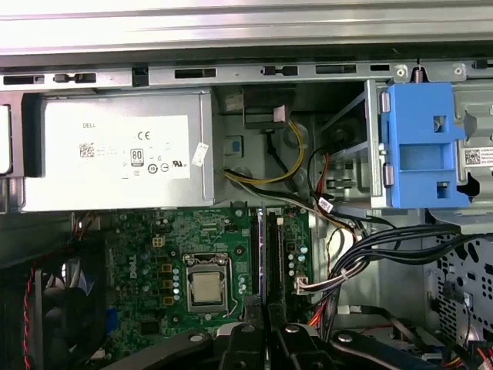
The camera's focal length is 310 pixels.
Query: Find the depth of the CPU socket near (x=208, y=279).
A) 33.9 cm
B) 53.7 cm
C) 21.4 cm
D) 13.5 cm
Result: A)
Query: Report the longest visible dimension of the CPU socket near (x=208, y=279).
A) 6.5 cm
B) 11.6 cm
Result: A)
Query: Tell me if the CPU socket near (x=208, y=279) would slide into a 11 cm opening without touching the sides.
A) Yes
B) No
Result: A)
